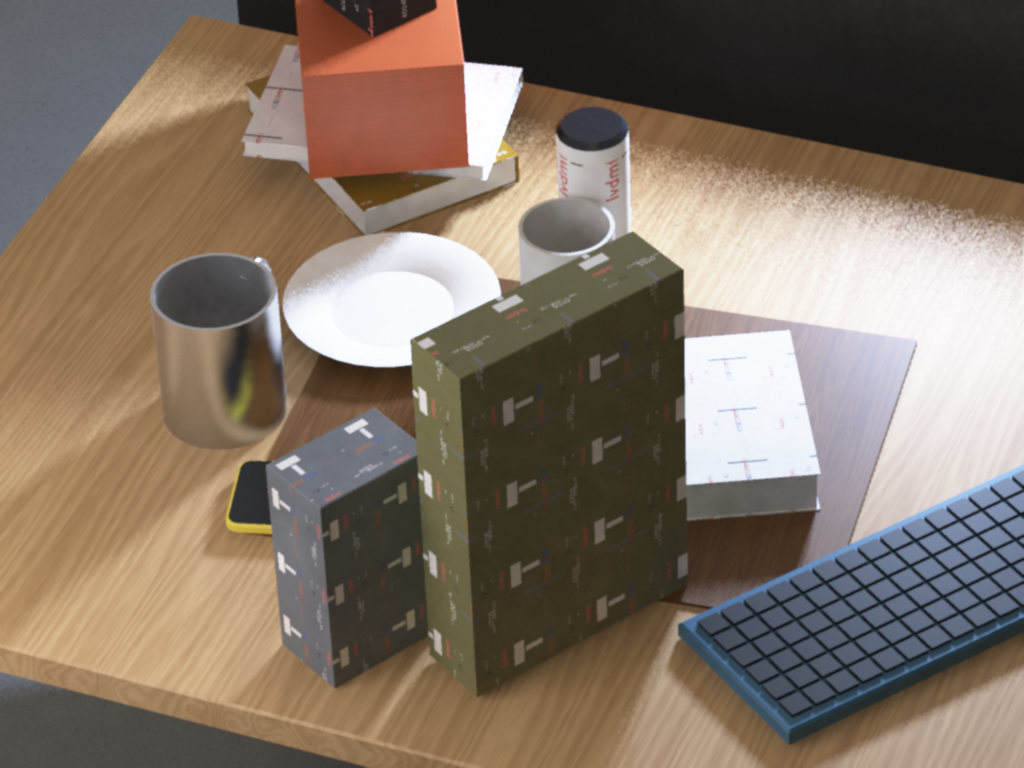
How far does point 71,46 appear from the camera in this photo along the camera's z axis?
4.971 metres

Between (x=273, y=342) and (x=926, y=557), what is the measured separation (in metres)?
0.490

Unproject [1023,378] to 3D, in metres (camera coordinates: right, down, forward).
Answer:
(0.370, -0.004, 3.146)

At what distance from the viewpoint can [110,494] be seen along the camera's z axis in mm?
3081

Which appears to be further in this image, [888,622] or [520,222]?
[520,222]

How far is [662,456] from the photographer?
2892 mm

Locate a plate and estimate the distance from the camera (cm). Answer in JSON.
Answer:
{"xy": [383, 294], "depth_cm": 323.8}

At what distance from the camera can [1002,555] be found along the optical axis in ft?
9.752

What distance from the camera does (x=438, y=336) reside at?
276.2cm

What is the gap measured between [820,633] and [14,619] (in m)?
0.552

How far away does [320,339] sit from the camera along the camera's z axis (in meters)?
3.185

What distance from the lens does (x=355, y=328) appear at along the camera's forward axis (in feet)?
10.523

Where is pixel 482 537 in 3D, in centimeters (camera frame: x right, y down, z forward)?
(-1.9, 10.0, 282.0)

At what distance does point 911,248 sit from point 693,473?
346mm

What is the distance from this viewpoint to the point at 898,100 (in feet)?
11.343

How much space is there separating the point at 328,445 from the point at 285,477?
0.042 metres

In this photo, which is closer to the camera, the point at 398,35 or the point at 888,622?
the point at 888,622
